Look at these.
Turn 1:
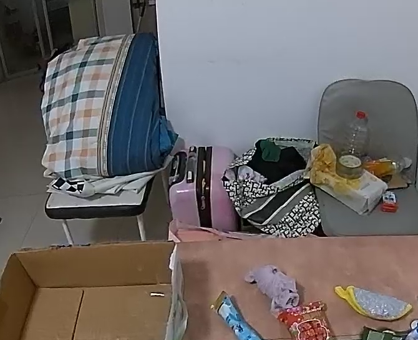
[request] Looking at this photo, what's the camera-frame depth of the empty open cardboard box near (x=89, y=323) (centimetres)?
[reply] 62.4 centimeters.
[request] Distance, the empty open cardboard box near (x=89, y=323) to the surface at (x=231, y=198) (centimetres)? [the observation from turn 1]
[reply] 73.4 centimeters.
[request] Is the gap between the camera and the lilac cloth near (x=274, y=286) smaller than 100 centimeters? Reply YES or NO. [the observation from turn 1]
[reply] YES.
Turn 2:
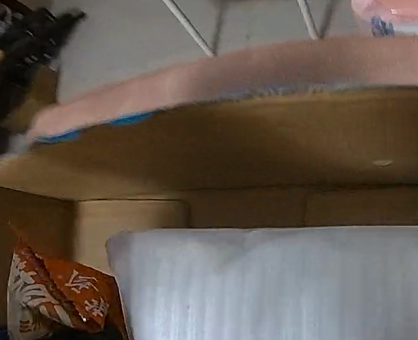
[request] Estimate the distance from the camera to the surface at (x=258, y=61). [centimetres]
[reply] 26.3 centimeters.
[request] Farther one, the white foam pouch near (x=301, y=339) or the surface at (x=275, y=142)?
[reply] The surface at (x=275, y=142).
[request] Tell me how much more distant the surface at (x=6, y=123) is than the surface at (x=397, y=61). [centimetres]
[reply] 136.5 centimeters.
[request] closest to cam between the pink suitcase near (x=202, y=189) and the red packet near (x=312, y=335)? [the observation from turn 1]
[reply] The red packet.
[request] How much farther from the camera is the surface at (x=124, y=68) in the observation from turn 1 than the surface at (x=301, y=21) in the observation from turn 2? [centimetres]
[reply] 31.0 centimeters.
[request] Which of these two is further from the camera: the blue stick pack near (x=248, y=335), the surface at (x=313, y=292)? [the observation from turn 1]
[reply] The surface at (x=313, y=292).
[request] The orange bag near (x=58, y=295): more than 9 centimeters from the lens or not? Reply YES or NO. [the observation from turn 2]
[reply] YES.
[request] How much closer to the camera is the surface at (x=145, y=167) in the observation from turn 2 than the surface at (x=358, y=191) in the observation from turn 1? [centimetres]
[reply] 97.1 centimeters.
